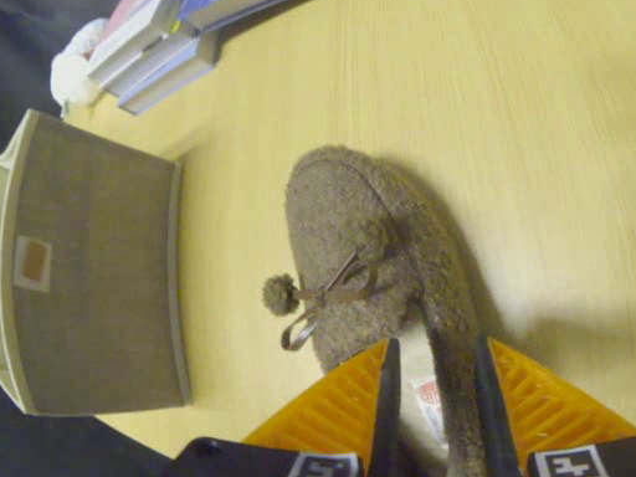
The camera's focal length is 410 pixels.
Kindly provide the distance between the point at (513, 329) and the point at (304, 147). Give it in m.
0.227 m

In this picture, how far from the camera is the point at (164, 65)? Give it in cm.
42.8 cm

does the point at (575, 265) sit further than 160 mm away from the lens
Yep

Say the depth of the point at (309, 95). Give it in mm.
338 mm

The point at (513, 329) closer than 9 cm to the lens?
Nope

